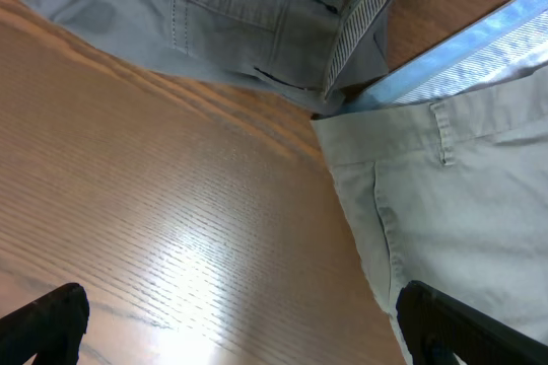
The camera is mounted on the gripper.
**Question:** Should the hand be moved left or right to match up with the cloth at (448,166)?
**Answer:** right

**Question:** How far ahead of the fingertips, along the gripper's axis, is the cloth at (448,166) in centimeters? Digits only.
**Answer:** 17.9

